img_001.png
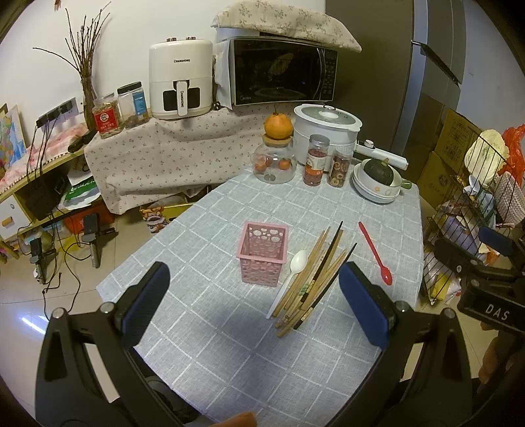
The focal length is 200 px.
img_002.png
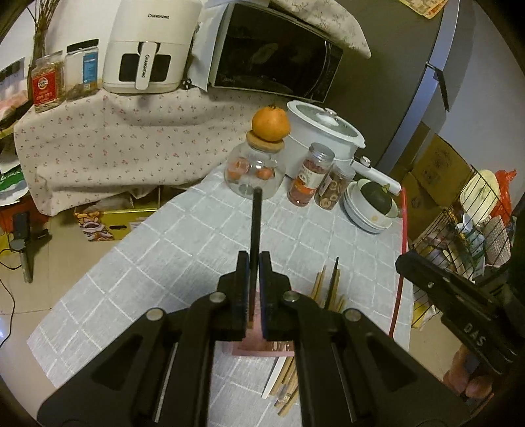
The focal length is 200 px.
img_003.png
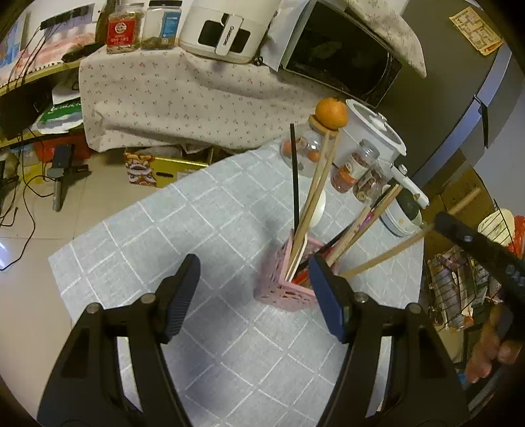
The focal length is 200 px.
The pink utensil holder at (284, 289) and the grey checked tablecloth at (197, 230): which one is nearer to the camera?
The pink utensil holder sits closer.

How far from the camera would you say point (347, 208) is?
The depth is 18.5 inches.

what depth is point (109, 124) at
17.6 inches.

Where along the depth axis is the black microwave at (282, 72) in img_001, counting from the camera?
The depth is 23.3 inches.

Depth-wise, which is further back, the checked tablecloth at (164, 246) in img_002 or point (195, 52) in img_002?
It would be point (195, 52) in img_002.

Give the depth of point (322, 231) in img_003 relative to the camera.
15.6 inches, roughly.

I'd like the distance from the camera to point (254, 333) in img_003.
9.6 inches.

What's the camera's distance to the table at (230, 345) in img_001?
Maybe 11.0 inches.

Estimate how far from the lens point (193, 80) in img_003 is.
It's roughly 18.2 inches from the lens.

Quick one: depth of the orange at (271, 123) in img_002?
The camera is 14.2 inches from the orange at (271, 123) in img_002.

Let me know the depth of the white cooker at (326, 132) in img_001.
Depth: 20.9 inches.

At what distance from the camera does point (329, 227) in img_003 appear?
16.2 inches.

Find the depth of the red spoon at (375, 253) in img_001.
It's about 16.1 inches away.

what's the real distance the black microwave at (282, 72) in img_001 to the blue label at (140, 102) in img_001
Somewhere around 19.9 inches.

